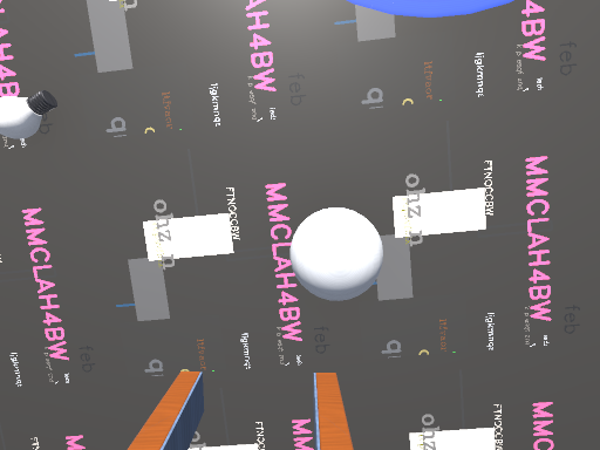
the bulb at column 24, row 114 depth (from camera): 22.0 cm
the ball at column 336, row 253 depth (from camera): 18.7 cm
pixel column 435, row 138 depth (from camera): 23.3 cm
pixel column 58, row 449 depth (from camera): 27.0 cm
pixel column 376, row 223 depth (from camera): 24.1 cm
